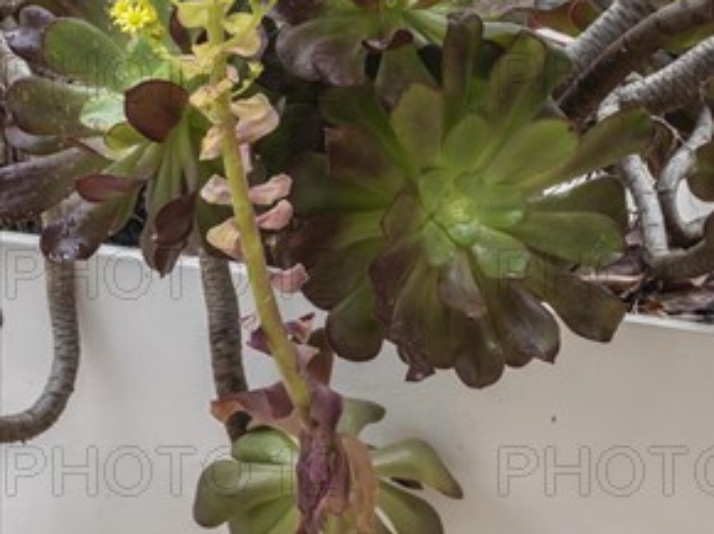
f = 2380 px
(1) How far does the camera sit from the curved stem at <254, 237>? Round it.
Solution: 108 cm
